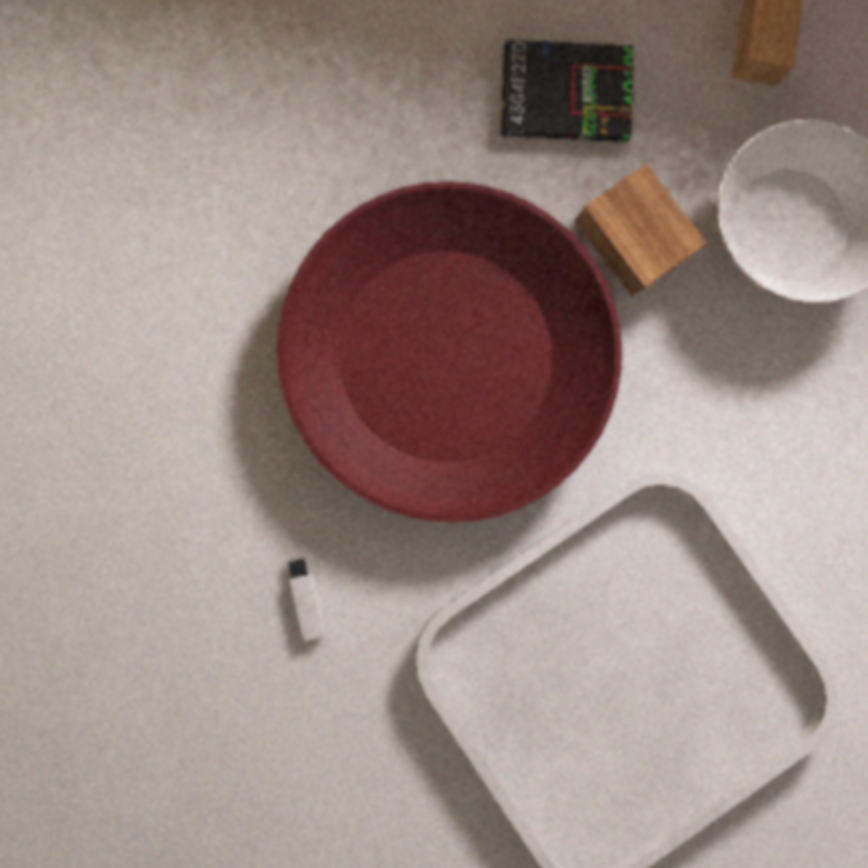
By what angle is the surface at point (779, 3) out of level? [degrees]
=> 0
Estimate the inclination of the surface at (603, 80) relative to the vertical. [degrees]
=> 90
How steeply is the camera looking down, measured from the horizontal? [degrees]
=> 82
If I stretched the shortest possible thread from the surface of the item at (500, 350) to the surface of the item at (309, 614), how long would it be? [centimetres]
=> 5.9
